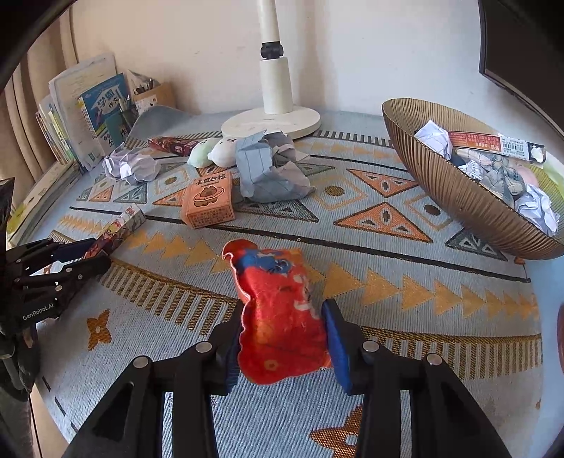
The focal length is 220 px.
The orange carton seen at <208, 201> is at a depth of 172 mm.
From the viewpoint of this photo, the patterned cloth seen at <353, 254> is 152 mm away.
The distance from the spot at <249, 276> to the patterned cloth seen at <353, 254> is 81 mm.
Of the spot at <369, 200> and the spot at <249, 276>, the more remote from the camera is the spot at <369, 200>.
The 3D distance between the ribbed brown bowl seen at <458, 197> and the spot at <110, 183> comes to 463 mm.
